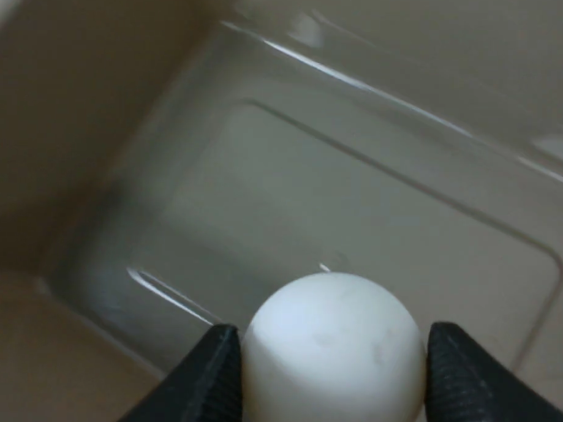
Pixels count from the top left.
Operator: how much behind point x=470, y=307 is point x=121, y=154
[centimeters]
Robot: 5.4
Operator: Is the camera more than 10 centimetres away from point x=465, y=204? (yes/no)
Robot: yes
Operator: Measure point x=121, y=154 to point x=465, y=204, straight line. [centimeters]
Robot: 16.8
